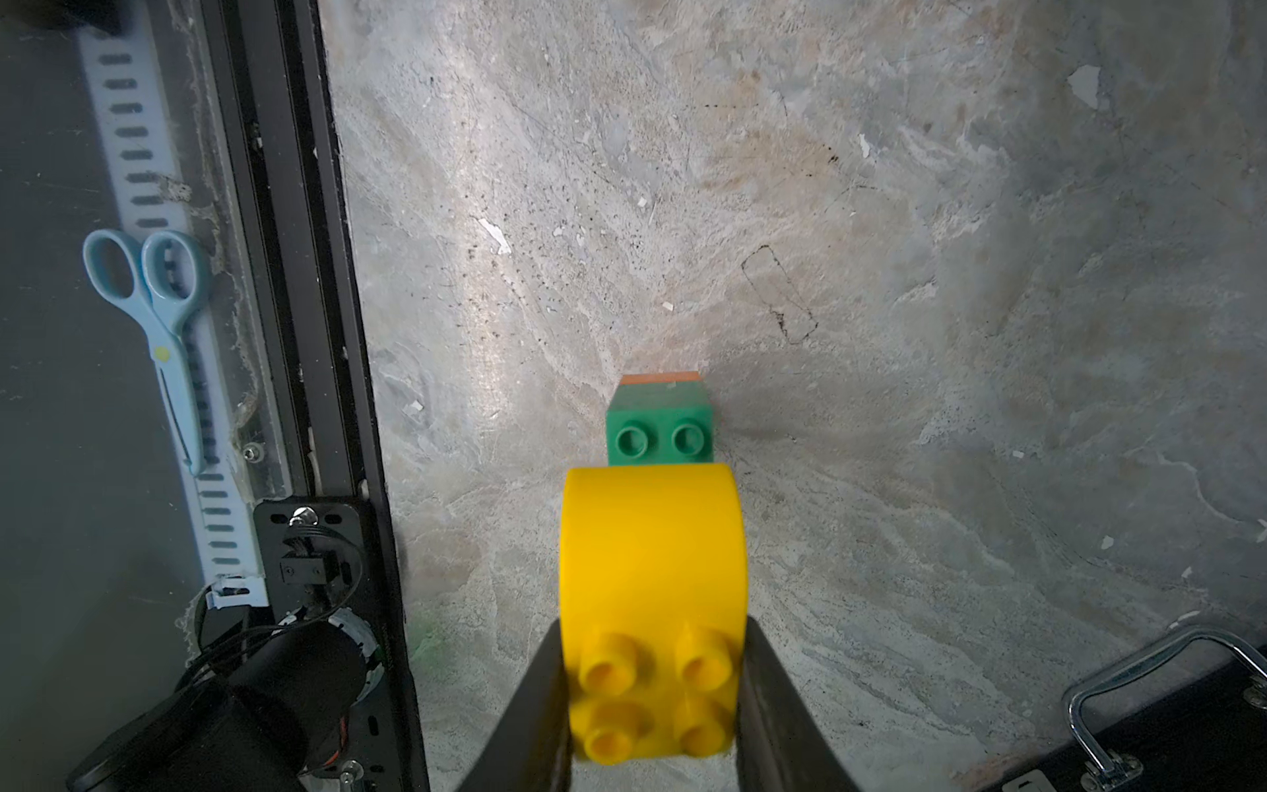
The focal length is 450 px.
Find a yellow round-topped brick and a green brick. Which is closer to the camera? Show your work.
Yellow round-topped brick: pixel (650, 563), depth ≈ 7.6 cm
Green brick: pixel (658, 429), depth ≈ 13.2 cm
Depths: 7.6 < 13.2
Closer to the camera: yellow round-topped brick
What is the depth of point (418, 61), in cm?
23.6
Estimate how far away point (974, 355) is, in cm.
25.8
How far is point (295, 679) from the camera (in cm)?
25.7
